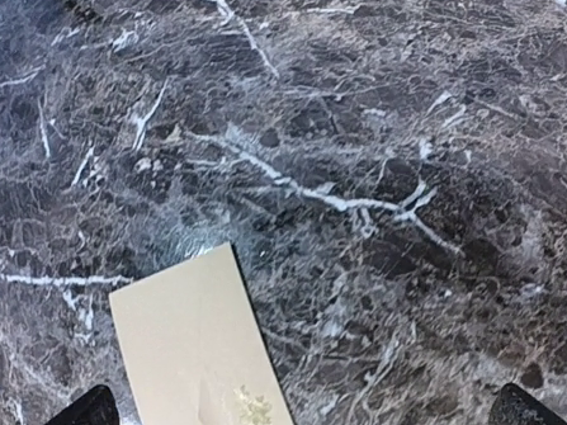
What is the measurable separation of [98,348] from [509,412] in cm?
30.7

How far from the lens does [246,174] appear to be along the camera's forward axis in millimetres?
321

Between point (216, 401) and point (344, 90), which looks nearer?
point (216, 401)

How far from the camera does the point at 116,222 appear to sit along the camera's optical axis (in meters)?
0.341

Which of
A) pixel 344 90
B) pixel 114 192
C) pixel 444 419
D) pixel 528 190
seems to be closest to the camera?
pixel 444 419

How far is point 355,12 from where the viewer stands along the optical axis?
341 millimetres

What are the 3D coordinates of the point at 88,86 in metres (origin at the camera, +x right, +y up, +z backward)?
(-0.201, 0.126, -0.403)

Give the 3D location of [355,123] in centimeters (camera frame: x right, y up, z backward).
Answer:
(5.3, 6.5, -31.0)

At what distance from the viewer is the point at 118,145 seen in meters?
0.365

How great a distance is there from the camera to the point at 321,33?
1.125ft

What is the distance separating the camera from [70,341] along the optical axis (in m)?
0.320

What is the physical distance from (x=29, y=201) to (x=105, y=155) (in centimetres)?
10.0

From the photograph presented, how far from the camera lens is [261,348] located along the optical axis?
276mm

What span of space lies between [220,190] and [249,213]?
0.031 meters

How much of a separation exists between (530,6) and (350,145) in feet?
0.672

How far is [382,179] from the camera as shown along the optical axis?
0.957ft

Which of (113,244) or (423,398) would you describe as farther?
(113,244)

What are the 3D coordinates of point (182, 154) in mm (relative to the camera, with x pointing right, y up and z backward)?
(-82, 46, -342)

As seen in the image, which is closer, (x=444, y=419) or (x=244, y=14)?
(x=444, y=419)

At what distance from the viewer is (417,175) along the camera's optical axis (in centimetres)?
28.6

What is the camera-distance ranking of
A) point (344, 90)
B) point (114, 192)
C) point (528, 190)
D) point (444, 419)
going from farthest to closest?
point (114, 192)
point (344, 90)
point (528, 190)
point (444, 419)

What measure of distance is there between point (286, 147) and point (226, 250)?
0.087 meters

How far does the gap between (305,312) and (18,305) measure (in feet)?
0.881
